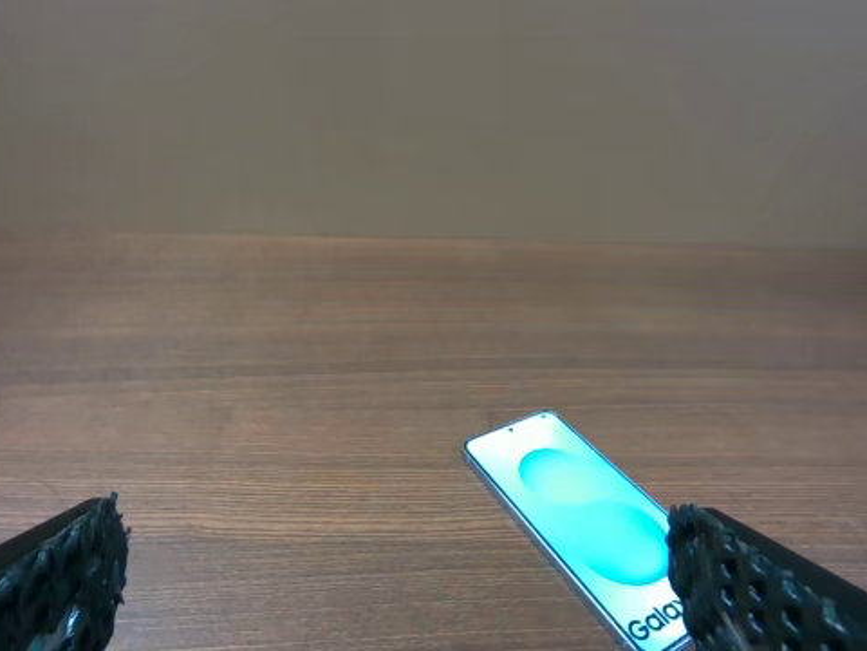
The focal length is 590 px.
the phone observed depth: 302 mm
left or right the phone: right
